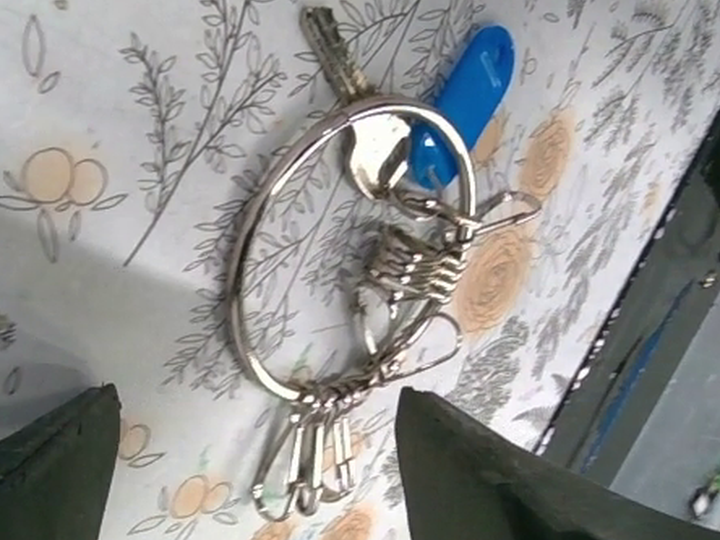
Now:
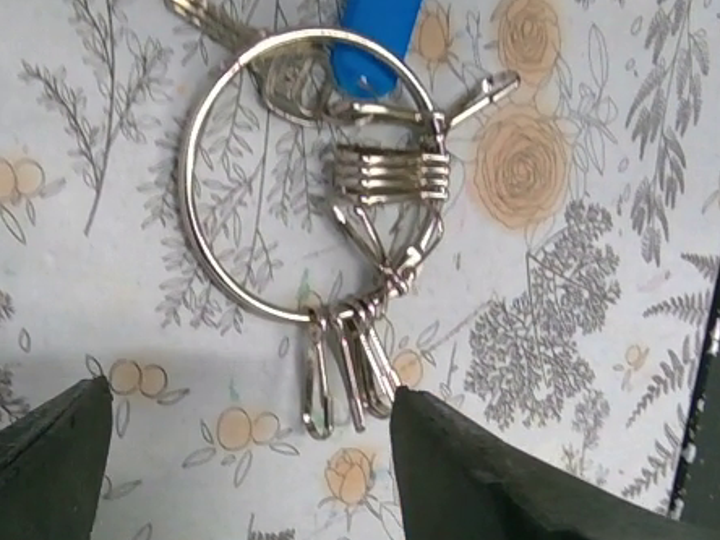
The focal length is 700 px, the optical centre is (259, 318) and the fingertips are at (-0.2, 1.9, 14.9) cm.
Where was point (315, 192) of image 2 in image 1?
[347, 266]
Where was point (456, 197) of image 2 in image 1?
[448, 298]
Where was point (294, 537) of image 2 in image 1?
out of view
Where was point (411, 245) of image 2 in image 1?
[402, 338]
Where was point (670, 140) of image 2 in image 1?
[585, 278]
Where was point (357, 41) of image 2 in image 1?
[444, 130]
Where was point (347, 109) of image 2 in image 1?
[410, 194]
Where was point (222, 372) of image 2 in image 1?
[201, 438]
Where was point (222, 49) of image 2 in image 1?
[331, 92]
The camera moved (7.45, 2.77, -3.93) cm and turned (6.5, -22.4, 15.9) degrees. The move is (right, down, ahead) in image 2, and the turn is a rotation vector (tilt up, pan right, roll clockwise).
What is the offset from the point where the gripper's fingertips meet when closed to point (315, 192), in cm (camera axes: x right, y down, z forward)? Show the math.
Match in image 1: (347, 266)
Lens distortion: small
Without the rotation = (347, 266) rotated by (-6.5, 22.4, -15.9) degrees = (642, 277)
Parallax in x = 642 - 315 = 327 px
Pixels from centre = 642 - 259 = 383 px
Depth = (focal length * move right - pixels from centre * move ahead) / parallax = (700 * 7.45 - 383 * (-3.93)) / 327 = (5215 - (-1505.19)) / 327 = 6720.19 / 327 = 20.6 cm
Right of the camera = (x - centre x) * depth / focal length = (315 - 259) * 20.6 / 700 = 1.6 cm
Down from the camera = (y - centre y) * depth / focal length = (192 - 318) * 20.6 / 700 = -3.7 cm
Offset = (right, down, depth) - fingertips = (1.6, -3.7, 20.6) - (-0.2, 1.9, 14.9) = (1.8, -5.6, 5.7) cm
Would the fingertips close on that exact spot? no
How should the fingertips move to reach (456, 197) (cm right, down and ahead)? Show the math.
Match in image 1: (448, 298)
Lens distortion: small
Without the rotation = (448, 298) rotated by (-6.5, 22.4, -15.9) degrees = (787, 276)
Parallax in x = 787 - 456 = 331 px
Pixels from centre = 787 - 259 = 528 px
Depth = (focal length * move right - pixels from centre * move ahead) / parallax = (700 * 7.45 - 528 * (-3.93)) / 331 = (5215 - (-2075.04)) / 331 = 7290.04 / 331 = 22.0 cm
Right of the camera = (x - centre x) * depth / focal length = (456 - 259) * 22.0 / 700 = 6.2 cm
Down from the camera = (y - centre y) * depth / focal length = (197 - 318) * 22.0 / 700 = -3.8 cm
Offset = (right, down, depth) - fingertips = (6.2, -3.8, 22.0) - (-0.2, 1.9, 14.9) = (6.4, -5.7, 7.1) cm
Would the fingertips close on that exact spot? no
